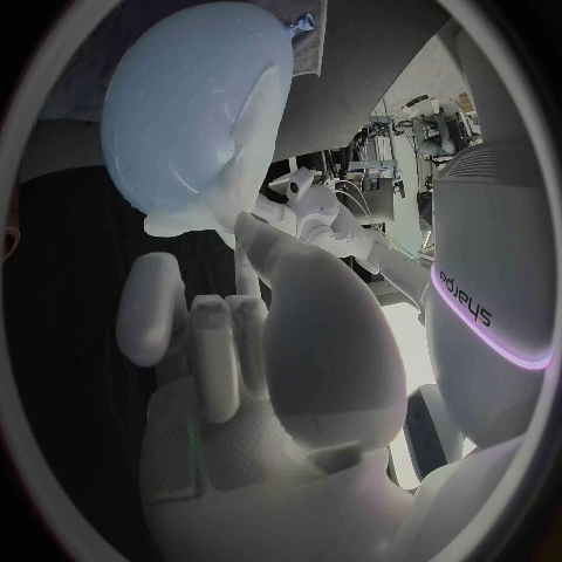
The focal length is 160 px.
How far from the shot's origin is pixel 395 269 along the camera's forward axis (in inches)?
16.72

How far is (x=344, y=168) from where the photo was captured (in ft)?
2.200

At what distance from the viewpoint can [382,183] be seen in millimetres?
1115

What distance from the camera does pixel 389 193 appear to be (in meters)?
1.113

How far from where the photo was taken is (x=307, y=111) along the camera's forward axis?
0.965ft

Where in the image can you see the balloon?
(187, 105)

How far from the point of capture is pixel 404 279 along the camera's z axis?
40.2 centimetres

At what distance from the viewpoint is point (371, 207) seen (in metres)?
1.206
